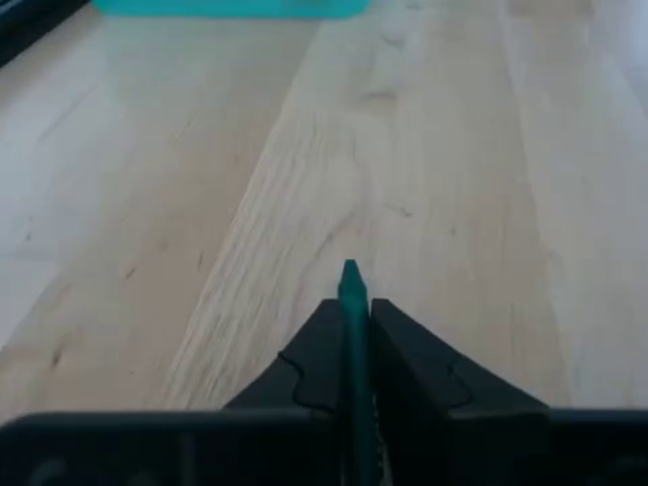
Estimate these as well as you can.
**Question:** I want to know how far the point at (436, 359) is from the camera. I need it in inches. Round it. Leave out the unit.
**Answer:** 3

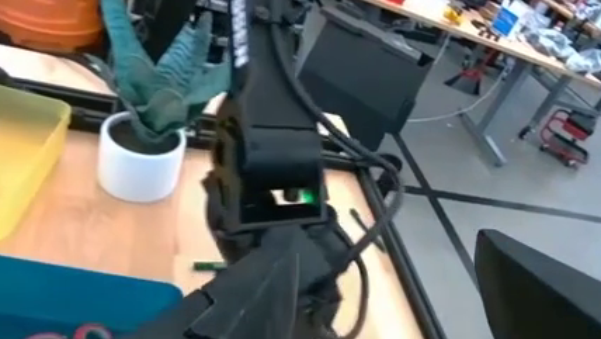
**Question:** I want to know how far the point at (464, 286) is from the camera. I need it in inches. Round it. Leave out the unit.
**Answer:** 78

